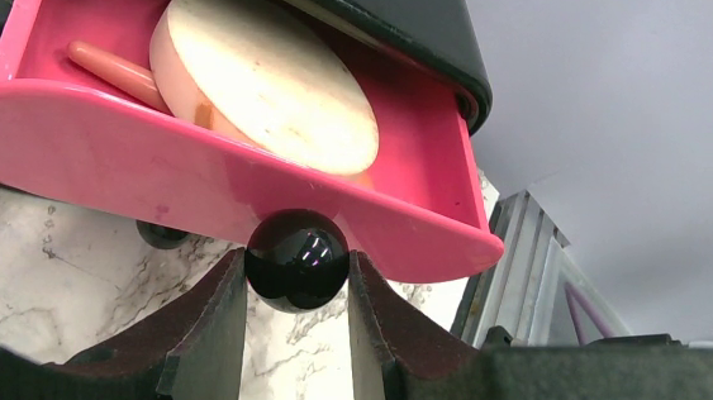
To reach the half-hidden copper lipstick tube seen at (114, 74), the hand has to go left.
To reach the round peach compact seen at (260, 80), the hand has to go left.
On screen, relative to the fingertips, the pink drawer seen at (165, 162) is higher.
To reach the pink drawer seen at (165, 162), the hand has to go left.
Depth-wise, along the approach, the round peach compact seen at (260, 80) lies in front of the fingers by 5.3 centimeters.
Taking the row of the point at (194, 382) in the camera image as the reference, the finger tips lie above it.
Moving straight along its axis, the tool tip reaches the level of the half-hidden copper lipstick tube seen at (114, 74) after 4.3 centimeters.
